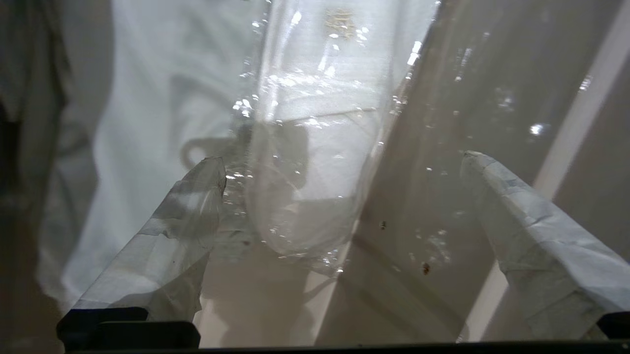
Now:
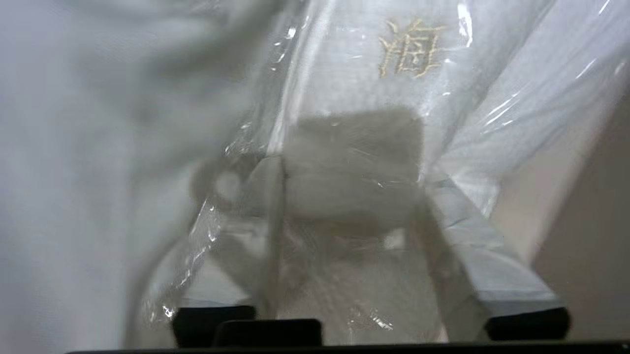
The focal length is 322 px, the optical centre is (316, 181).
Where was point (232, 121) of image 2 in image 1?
[247, 39]
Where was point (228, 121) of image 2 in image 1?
[244, 39]
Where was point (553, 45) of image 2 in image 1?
out of view
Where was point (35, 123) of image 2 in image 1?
[135, 40]
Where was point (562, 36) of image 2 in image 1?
out of view
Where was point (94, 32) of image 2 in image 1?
out of view
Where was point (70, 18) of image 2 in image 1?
out of view
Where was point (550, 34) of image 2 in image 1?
out of view
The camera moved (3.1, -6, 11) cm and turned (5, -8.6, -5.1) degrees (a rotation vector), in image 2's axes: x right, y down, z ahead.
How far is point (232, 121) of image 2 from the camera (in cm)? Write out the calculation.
Same point in image 1: (247, 39)
Lens distortion: small
Corrected for the turn = (247, 39) rotated by (-5, 8.6, 5.1) degrees = (309, 70)
Parallax in x = 309 - 232 = 77 px
Pixels from centre = 309 - 316 = -7 px
Depth = (focal length * move right - pixels from centre * move ahead) / parallax = (322 * 3.1 - (-7) * 11) / 77 = (998.2 - (-77)) / 77 = 1075.2 / 77 = 14.0 cm
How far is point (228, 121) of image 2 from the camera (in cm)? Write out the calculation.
Same point in image 1: (244, 39)
Lens distortion: small
Corrected for the turn = (244, 39) rotated by (-5, 8.6, 5.1) degrees = (306, 70)
Parallax in x = 306 - 228 = 78 px
Pixels from centre = 306 - 316 = -10 px
Depth = (focal length * move right - pixels from centre * move ahead) / parallax = (322 * 3.1 - (-10) * 11) / 78 = (998.2 - (-110)) / 78 = 1108.2 / 78 = 14.2 cm
